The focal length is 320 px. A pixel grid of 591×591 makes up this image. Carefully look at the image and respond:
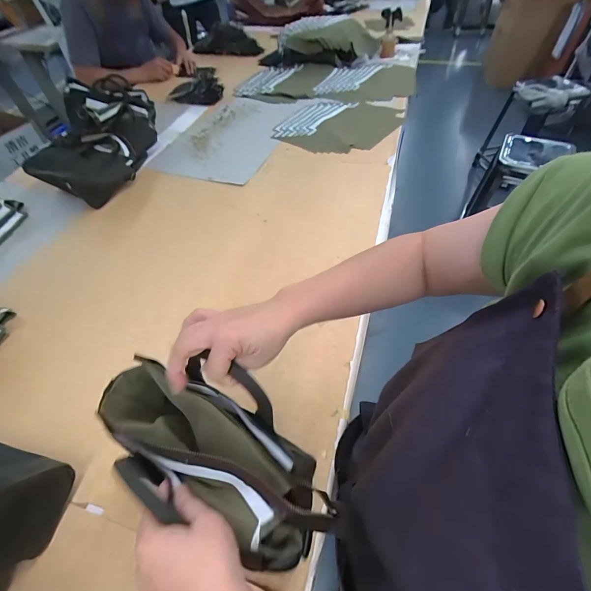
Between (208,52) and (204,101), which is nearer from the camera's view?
(204,101)

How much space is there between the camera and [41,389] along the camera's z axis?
60.6cm

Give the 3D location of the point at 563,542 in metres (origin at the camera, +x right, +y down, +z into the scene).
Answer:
(0.111, 0.102, 0.134)

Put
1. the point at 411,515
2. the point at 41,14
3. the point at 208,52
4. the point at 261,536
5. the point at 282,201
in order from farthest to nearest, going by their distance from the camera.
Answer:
the point at 41,14 > the point at 208,52 > the point at 282,201 > the point at 261,536 > the point at 411,515

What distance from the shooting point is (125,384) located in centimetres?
40.9

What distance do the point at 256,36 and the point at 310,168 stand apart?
1.221 m

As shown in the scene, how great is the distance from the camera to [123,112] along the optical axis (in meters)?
1.022

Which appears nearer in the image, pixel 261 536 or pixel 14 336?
pixel 261 536

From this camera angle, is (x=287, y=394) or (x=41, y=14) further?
(x=41, y=14)

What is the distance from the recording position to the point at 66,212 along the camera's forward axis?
918 millimetres

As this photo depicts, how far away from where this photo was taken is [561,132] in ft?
6.933

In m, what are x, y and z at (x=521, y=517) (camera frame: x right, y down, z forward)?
(0.107, 0.105, 0.152)

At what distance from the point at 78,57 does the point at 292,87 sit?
920 millimetres

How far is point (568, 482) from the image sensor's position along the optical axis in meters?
0.140

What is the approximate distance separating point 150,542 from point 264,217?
722 mm

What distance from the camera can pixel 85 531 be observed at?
46.9 centimetres

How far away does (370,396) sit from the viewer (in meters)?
0.641

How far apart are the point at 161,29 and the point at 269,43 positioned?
0.529m

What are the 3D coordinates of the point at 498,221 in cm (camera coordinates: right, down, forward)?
(16.1, -5.9, 25.6)

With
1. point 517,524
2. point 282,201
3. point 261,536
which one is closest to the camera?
point 517,524

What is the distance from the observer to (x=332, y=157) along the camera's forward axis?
1011 millimetres

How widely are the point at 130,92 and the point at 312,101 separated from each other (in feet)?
2.184

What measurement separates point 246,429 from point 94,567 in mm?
332
